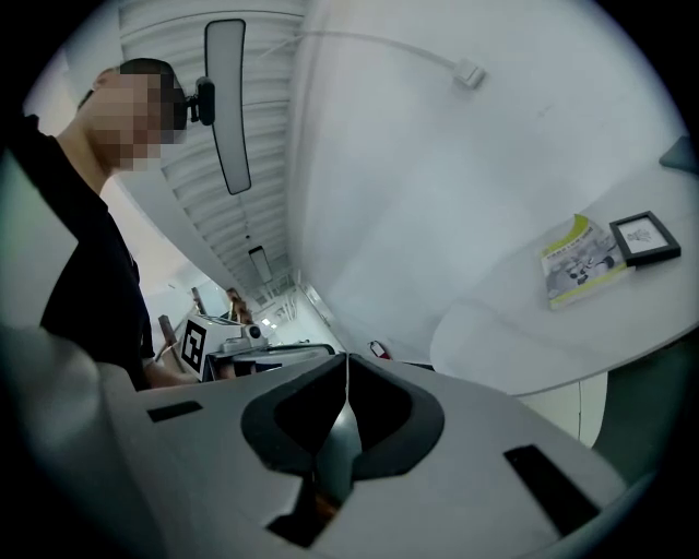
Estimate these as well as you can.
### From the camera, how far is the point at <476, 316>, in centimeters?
The camera is 43.5 cm from the point at <476, 316>.

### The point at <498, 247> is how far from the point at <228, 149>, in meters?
Around 1.616 m, point to point.

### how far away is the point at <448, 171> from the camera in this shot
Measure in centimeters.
56.1 cm, roughly.

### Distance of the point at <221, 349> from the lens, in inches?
The camera is 6.4 in from the point at <221, 349>.

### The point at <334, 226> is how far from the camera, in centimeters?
Its depth is about 144.3 cm.

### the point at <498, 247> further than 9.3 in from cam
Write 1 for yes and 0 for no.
1

